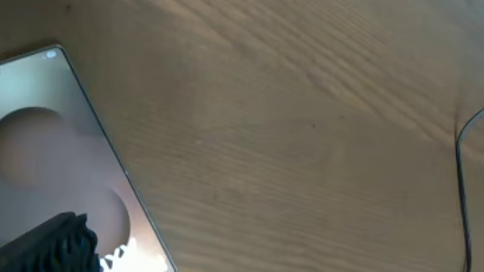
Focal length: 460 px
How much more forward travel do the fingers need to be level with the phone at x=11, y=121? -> Around 14.4 cm to go.
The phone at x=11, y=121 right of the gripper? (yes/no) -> No.
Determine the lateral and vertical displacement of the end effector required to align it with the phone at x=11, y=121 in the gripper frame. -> Go 16.3 cm to the left and 5.9 cm down.
